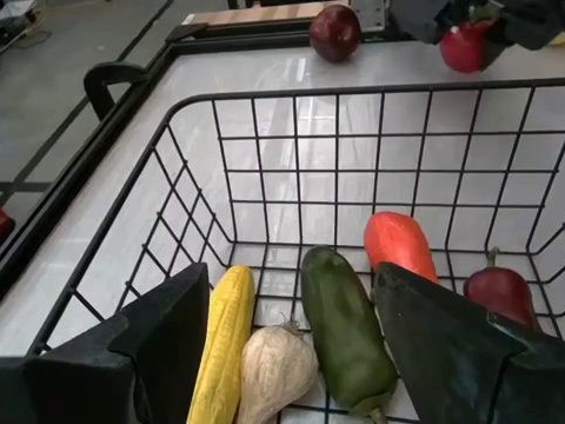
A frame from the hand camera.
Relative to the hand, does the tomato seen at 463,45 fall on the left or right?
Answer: right
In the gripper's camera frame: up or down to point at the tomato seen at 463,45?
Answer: up
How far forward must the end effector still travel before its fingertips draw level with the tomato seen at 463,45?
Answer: 32.2 centimeters
